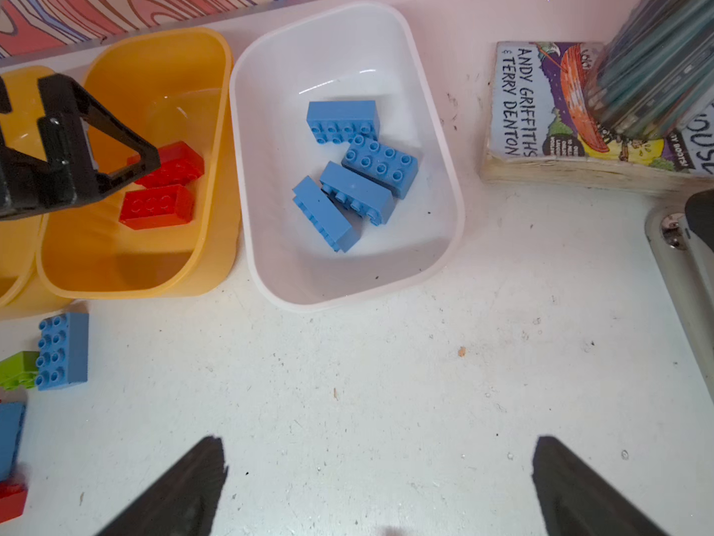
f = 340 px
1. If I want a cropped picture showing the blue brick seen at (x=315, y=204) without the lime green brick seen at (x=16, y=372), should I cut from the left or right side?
left
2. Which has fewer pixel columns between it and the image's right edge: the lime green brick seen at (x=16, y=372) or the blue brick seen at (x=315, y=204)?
the blue brick
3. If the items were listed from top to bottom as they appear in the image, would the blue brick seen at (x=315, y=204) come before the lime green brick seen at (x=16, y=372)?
yes
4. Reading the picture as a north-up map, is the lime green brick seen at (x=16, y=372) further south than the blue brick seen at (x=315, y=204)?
yes
